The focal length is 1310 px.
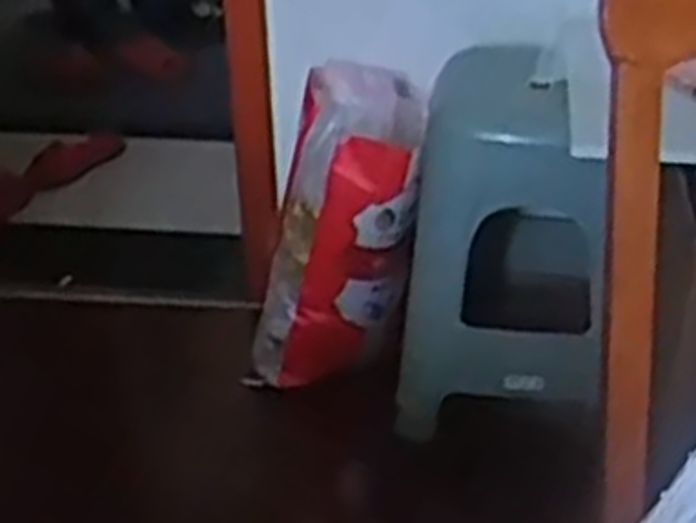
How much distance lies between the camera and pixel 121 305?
247.6cm

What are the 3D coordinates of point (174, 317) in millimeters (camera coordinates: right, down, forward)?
(-319, 105, 2467)

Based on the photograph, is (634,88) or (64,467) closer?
(634,88)

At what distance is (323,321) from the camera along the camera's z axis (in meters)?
2.19

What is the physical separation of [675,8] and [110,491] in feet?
5.95

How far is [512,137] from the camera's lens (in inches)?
76.19

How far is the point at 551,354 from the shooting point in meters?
2.05

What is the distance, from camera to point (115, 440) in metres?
2.43

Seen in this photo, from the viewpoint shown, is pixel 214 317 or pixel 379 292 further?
pixel 214 317

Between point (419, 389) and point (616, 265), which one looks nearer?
point (616, 265)

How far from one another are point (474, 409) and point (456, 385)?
5.4cm

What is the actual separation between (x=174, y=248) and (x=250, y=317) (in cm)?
37.2

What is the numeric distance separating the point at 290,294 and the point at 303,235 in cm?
12.0

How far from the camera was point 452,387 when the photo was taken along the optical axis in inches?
84.68

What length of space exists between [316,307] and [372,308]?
3.74 inches

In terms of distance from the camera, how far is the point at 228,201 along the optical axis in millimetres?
2734

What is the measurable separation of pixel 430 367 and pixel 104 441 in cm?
66.2

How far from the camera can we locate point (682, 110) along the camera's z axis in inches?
80.93

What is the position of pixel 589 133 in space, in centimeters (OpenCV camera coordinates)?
(34.3, -18.2, 185.4)

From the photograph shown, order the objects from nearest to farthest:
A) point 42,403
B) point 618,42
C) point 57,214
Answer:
point 618,42, point 42,403, point 57,214

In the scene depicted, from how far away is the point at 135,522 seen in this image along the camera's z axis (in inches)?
99.11

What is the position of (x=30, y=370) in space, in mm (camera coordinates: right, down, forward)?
(-565, 197, 2412)

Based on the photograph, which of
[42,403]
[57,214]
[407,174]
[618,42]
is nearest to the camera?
[618,42]
